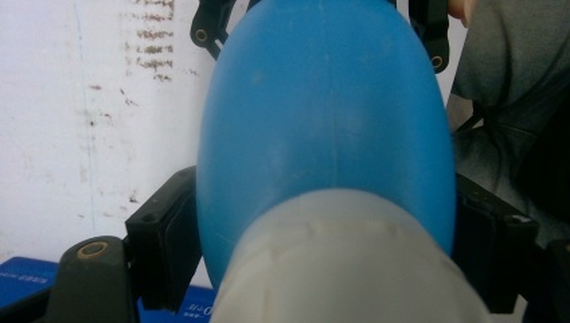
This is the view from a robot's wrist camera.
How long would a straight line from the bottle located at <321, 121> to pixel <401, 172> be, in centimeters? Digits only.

2.2

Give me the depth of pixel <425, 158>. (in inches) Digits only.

2.7

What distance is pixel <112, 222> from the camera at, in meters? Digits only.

0.279

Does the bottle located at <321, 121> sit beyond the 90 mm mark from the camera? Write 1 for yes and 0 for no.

0

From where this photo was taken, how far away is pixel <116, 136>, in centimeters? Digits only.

25.5

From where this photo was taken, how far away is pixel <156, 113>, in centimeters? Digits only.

24.8

